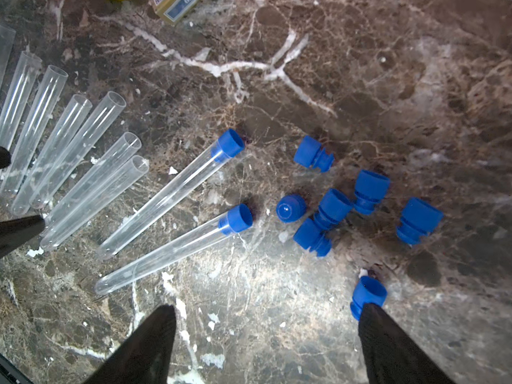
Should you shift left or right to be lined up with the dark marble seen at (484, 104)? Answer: Right.
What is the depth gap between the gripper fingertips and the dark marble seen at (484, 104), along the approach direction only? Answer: ~2.4 in.
